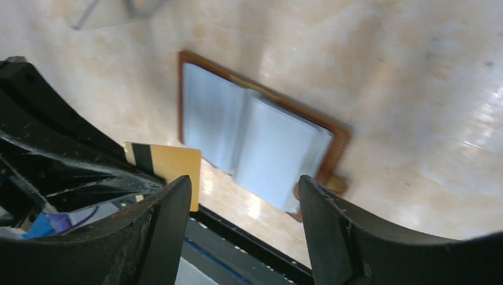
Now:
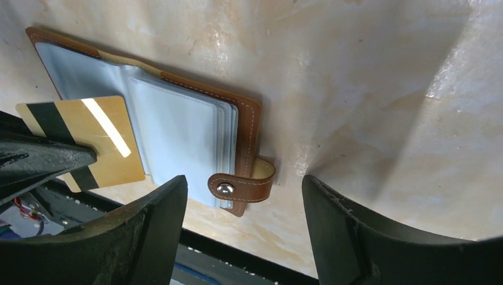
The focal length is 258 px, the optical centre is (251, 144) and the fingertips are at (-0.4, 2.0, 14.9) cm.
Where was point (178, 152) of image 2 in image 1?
[270, 160]
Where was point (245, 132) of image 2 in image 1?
[331, 153]
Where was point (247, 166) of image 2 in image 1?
[323, 180]
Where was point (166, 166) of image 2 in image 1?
[254, 169]
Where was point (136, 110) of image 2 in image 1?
[248, 121]
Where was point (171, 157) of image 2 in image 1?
[264, 164]
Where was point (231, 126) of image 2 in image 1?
[322, 147]
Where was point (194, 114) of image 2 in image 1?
[297, 133]
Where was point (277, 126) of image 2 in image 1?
[358, 153]
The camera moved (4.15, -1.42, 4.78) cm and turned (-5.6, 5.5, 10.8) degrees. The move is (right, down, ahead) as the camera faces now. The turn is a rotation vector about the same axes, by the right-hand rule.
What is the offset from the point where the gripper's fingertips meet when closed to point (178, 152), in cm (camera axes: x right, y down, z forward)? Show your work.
Match in image 1: (270, 160)
Lens distortion: small
Corrected for the turn = (270, 160) rotated by (5.6, -5.5, -10.8) degrees = (246, 133)
Disparity in x = 246 − 178 = 68 px
Pixels from centre = 246 − 251 = -5 px
Depth = (focal length × move right − pixels from centre × move ahead) / disparity = (258 × 4.15 − (-5) × 4.78) / 68 = (1070.7 − (-23.9)) / 68 = 1094.6 / 68 = 16.1 cm
Right of the camera = (x − centre x) × depth / focal length = (178 − 251) × 16.1 / 258 = -4.6 cm
Down from the camera = (y − centre y) × depth / focal length = (152 − 144) × 16.1 / 258 = 0.5 cm
Offset = (right, down, depth) − fingertips = (-4.6, 0.5, 16.1) − (-0.4, 2.0, 14.9) = (-4.2, -1.5, 1.2) cm
Between the fingers? no
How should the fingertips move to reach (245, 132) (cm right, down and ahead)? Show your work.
Match in image 1: (331, 153)
Lens distortion: small
Corrected for the turn = (331, 153) rotated by (5.6, -5.5, -10.8) degrees = (303, 115)
Disparity in x = 303 − 245 = 58 px
Pixels from centre = 303 − 251 = 52 px
Depth = (focal length × move right − pixels from centre × move ahead) / disparity = (258 × 4.15 − 52 × 4.78) / 58 = (1070.7 − 248.56) / 58 = 822.14 / 58 = 14.2 cm
Right of the camera = (x − centre x) × depth / focal length = (245 − 251) × 14.2 / 258 = -0.3 cm
Down from the camera = (y − centre y) × depth / focal length = (132 − 144) × 14.2 / 258 = -0.7 cm
Offset = (right, down, depth) − fingertips = (-0.3, -0.7, 14.2) − (-0.4, 2.0, 14.9) = (0.1, -2.7, -0.7) cm
Between the fingers? no
